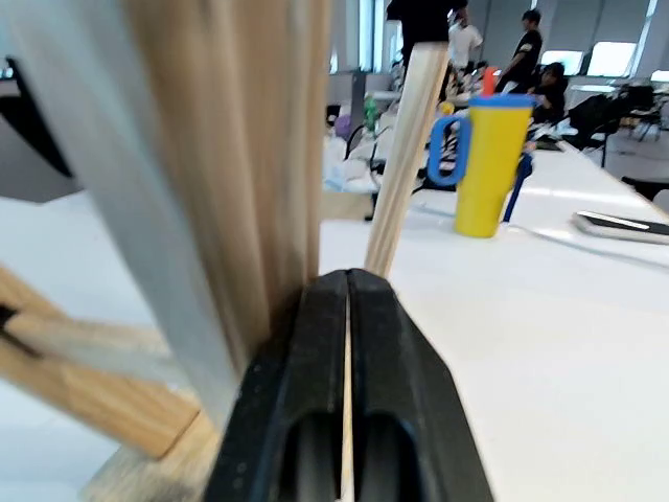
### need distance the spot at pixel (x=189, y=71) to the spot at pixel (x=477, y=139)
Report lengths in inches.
approx 16.3 in

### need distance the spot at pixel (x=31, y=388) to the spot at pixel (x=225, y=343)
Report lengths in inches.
approx 5.0 in

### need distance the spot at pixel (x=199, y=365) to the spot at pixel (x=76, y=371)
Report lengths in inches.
approx 4.3 in

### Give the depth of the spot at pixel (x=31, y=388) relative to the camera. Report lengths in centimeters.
Maybe 13.4 cm.

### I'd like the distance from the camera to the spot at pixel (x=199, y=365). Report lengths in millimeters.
82 mm from the camera.

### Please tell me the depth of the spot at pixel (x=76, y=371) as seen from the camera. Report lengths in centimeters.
I'd say 14.6 cm.

